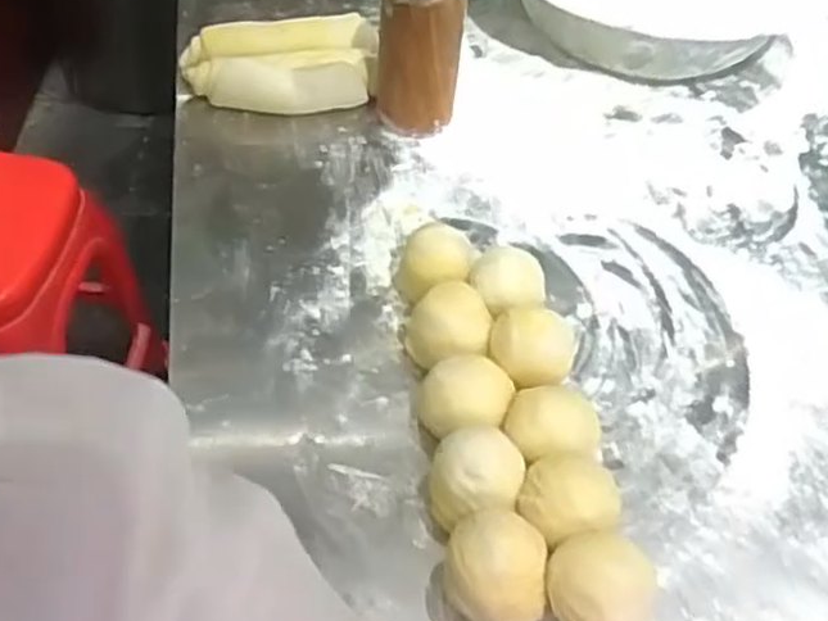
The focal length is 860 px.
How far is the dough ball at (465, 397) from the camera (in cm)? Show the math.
Endpoints: (416, 393), (515, 393)
Physical span ≈ 5.6 cm
Span in pixels = 515 - 416 = 99 px
Distance from the camera = focal length * physical span / span in pixels = 860 * 5.6 / 99 = 48.6 cm
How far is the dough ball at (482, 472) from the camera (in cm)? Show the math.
Endpoints: (451, 433), (451, 532)
Physical span ≈ 5.2 cm
Span in pixels = 532 - 433 = 99 px
Distance from the camera = focal length * physical span / span in pixels = 860 * 5.2 / 99 = 45.2 cm
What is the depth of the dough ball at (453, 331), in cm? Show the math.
Endpoints: (446, 281), (446, 358)
Physical span ≈ 4.7 cm
Span in pixels = 358 - 281 = 77 px
Distance from the camera = focal length * physical span / span in pixels = 860 * 4.7 / 77 = 52.5 cm
